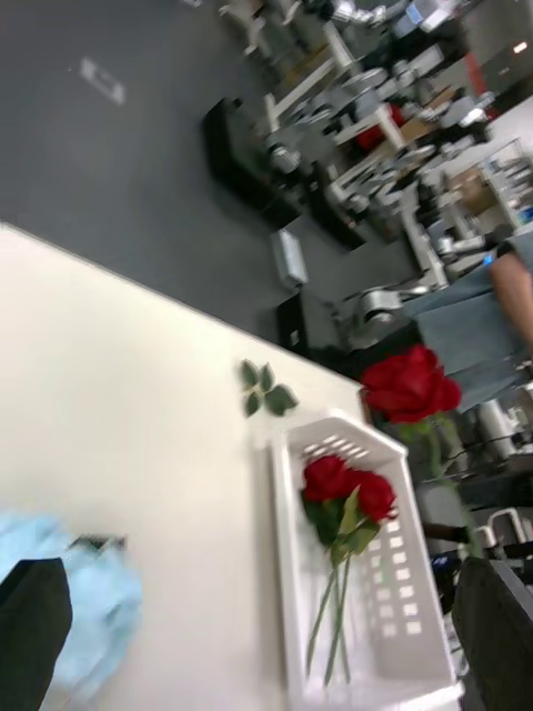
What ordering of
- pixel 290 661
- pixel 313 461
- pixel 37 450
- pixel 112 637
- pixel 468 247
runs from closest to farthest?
1. pixel 112 637
2. pixel 37 450
3. pixel 290 661
4. pixel 313 461
5. pixel 468 247

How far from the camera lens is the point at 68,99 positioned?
184.5cm

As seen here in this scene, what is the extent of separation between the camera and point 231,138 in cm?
258.1

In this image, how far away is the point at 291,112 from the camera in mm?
3940

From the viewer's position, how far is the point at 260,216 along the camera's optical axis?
2902mm

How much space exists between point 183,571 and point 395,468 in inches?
18.14

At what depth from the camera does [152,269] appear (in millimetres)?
1847

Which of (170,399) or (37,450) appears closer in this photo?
(37,450)

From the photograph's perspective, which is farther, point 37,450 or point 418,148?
point 418,148

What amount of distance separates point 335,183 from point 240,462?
13.213 feet

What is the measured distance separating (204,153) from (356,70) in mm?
980

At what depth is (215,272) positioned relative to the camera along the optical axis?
2210 millimetres

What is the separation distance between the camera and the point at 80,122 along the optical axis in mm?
1851

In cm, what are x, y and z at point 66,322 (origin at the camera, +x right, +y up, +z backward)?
(-22.1, 3.7, -48.5)

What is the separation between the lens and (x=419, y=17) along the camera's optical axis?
217.5 cm

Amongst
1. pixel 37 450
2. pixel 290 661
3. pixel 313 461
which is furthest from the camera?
pixel 313 461

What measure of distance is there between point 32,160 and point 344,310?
94.00 inches

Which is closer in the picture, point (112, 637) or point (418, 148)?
point (112, 637)

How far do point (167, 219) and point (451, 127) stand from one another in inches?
103.83

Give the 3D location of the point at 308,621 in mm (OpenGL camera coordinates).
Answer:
(59, -354, -575)

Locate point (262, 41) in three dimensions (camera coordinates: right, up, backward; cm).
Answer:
(-1.5, 322.8, -442.3)

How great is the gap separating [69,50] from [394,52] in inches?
64.12

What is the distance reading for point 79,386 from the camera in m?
0.465
